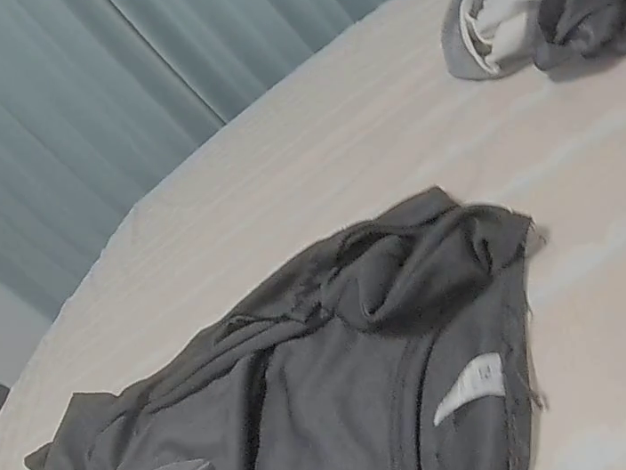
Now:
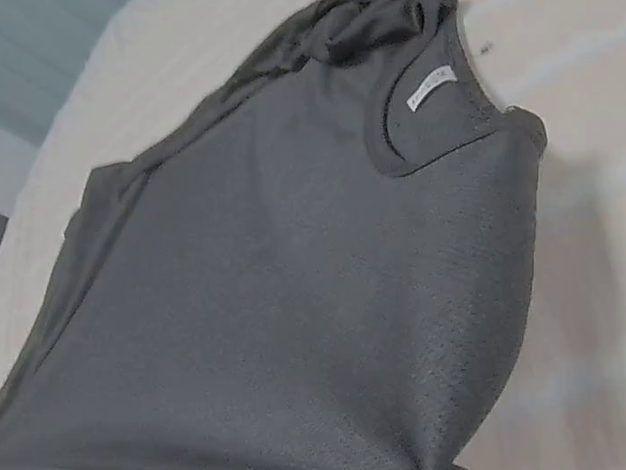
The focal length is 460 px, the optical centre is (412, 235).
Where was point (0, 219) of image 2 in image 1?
[2, 394]
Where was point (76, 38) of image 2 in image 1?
[101, 219]
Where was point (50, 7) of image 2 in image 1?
[77, 185]
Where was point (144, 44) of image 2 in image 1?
[155, 243]
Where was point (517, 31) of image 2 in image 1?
out of view
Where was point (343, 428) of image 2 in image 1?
out of view
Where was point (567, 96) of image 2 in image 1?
out of view
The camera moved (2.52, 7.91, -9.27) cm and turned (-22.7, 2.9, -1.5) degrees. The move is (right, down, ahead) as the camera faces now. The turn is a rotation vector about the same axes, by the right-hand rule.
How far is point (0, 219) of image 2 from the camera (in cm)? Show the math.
Match in image 1: (2, 394)
Lens distortion: too large to triangulate
Estimated depth ~ 187.5 cm
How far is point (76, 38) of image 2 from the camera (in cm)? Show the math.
Match in image 1: (101, 219)
Lens distortion: too large to triangulate
Estimated depth ~ 164.0 cm
